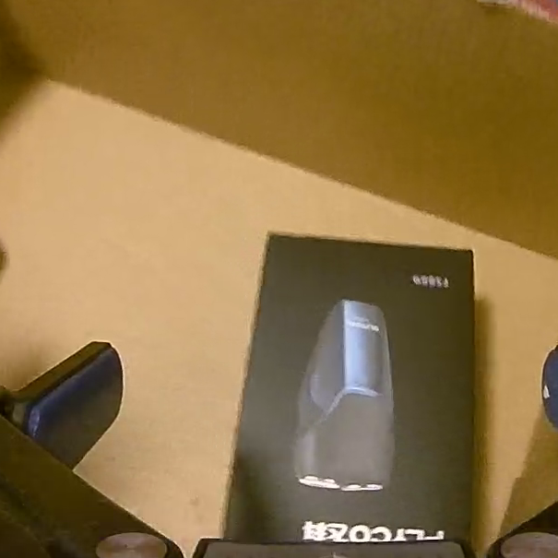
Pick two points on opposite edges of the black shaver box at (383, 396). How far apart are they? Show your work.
Physical size ≈ 7.7 cm
Edge pixels: (244, 386), (473, 404)
Size in pixels = sqrt((473 - 244)^2 + (404 - 386)^2) = 230 px
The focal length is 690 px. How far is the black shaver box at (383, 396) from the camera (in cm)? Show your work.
Distance from the camera = focal length * physical size / size in pixels = 690 * 7.7 / 230 = 23.1 cm
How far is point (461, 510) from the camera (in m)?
0.201
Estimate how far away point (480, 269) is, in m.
0.302
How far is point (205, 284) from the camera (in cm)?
29.5
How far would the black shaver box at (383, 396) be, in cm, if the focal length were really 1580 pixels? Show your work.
Distance from the camera = focal length * physical size / size in pixels = 1580 * 7.7 / 230 = 52.9 cm
